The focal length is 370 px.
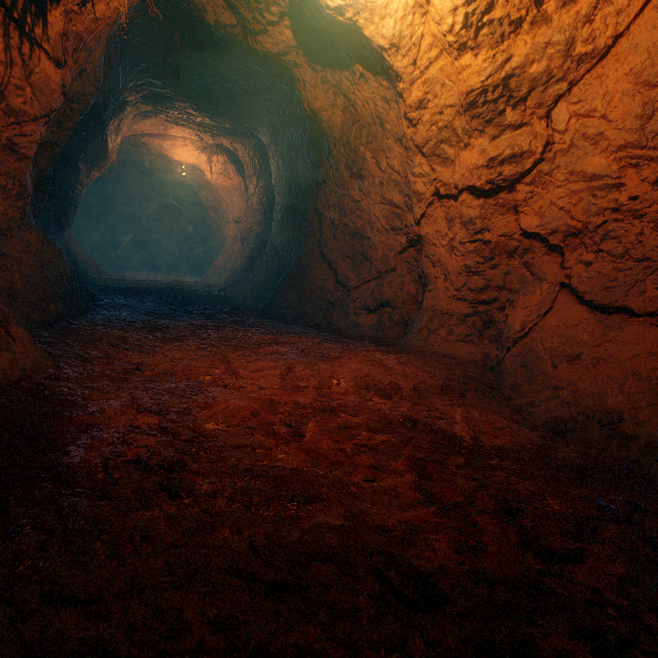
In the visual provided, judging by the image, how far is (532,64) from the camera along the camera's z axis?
12.9ft

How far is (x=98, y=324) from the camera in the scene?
4683mm

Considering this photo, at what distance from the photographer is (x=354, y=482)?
83.2 inches

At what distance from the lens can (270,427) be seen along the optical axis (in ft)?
8.73

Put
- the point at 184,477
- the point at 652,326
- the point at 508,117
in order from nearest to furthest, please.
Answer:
the point at 184,477, the point at 652,326, the point at 508,117

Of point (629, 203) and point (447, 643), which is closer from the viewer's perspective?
point (447, 643)

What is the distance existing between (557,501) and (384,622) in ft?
4.53

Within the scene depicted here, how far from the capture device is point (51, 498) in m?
1.60

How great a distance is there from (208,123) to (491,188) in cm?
836

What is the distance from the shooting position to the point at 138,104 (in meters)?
9.38

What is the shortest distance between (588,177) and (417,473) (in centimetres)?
345

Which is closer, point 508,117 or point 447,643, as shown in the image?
point 447,643

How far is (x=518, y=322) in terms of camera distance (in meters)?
4.33

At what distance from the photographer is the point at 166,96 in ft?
28.8

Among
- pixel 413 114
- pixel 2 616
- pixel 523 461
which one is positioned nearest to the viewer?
pixel 2 616

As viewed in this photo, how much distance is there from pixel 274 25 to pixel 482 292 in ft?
16.3

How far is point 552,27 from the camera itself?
366cm

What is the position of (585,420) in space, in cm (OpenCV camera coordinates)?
(206, 74, 310)

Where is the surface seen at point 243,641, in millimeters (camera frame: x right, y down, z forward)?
(-265, 959, 1134)

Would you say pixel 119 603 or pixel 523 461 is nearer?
pixel 119 603

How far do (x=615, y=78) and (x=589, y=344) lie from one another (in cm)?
237

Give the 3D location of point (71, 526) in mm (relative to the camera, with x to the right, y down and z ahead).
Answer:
(-1050, 806, 1476)

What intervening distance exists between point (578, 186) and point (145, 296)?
25.8 feet
